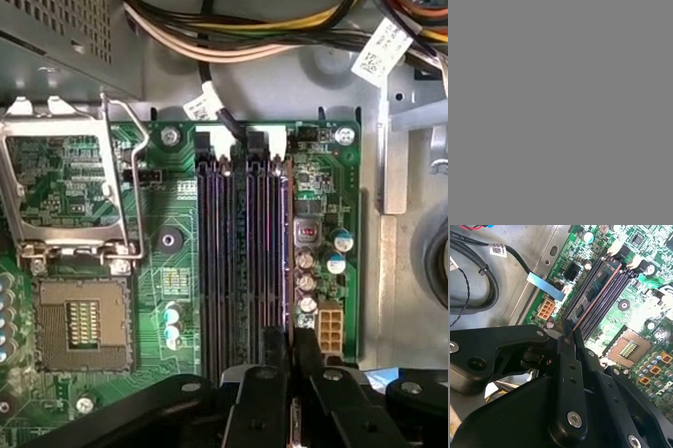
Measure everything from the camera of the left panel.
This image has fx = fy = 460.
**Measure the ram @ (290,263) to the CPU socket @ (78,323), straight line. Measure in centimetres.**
It's about 9.5 cm.

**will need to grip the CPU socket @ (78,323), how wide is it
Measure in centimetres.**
Looks like 4.0 cm.

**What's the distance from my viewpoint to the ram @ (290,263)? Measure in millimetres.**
Looks like 185 mm.

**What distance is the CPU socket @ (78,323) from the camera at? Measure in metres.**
Roughly 0.195 m.

